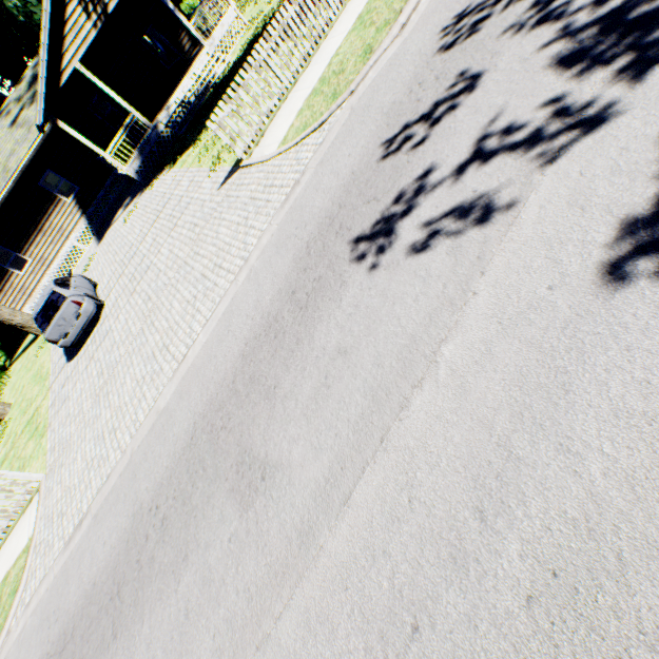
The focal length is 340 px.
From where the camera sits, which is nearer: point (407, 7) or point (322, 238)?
point (322, 238)

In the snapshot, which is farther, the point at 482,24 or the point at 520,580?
the point at 482,24

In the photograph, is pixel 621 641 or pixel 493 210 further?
pixel 493 210

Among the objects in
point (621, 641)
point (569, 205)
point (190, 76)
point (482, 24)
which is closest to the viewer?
point (621, 641)

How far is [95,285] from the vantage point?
1453 centimetres

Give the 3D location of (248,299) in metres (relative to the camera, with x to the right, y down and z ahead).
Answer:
(-1.48, -0.55, 6.14)

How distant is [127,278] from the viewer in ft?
40.2

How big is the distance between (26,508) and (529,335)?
12.1 m

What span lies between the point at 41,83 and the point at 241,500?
1877cm

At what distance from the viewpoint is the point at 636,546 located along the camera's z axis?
2.07 m

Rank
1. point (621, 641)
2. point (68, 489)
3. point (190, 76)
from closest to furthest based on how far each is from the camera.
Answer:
point (621, 641)
point (68, 489)
point (190, 76)

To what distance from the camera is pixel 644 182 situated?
2843 millimetres

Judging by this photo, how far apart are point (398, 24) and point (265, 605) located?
971 cm

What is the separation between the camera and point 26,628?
6.35m

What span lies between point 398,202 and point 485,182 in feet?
3.83

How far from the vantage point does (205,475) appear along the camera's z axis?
4915 mm

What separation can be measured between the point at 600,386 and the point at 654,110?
8.64 ft

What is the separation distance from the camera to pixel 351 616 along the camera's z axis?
9.59 feet

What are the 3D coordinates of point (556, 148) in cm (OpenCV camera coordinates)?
(235, -189, 349)

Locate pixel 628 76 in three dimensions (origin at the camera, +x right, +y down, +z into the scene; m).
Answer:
(2.95, -2.50, 3.31)

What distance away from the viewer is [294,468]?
3944 millimetres

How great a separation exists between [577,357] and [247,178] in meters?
8.34

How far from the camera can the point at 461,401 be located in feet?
10.1
